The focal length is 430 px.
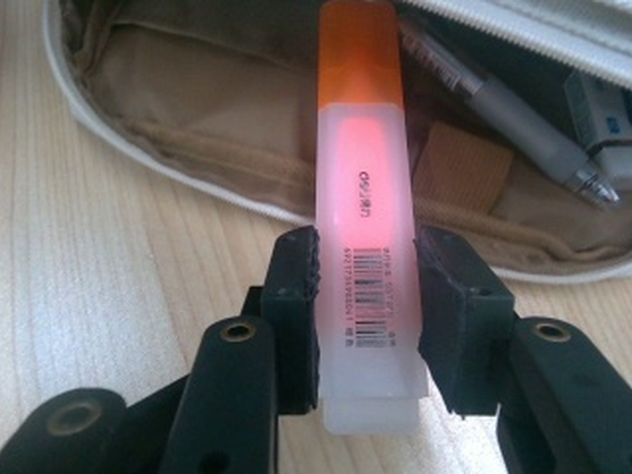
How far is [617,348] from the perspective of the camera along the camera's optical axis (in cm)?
12.6

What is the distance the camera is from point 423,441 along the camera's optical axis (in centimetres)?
11.9

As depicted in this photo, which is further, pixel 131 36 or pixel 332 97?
pixel 131 36

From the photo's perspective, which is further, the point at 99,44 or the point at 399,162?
the point at 99,44

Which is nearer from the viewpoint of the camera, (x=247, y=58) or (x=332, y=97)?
(x=332, y=97)

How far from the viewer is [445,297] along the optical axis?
7.2 cm

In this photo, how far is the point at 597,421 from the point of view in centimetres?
4.7

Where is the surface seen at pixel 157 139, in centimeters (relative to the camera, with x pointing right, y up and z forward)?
(-5.3, 3.3, 14.6)

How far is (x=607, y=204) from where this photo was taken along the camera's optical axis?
13.5 cm

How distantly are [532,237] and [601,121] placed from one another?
49 millimetres

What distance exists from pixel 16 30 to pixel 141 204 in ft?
0.33

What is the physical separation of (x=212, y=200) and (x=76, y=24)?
0.271ft

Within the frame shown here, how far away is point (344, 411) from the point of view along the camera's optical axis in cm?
8.1

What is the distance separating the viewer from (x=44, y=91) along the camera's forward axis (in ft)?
0.54

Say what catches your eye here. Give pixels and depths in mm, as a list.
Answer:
- white eraser [613, 123]: 142 mm
- orange highlighter [360, 188]: 93 mm
- grey pen [526, 119]: 137 mm

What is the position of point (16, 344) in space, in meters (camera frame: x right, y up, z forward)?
(-0.091, -0.033, 0.132)

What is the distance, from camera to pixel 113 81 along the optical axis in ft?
0.52

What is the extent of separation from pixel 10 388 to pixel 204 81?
116 millimetres
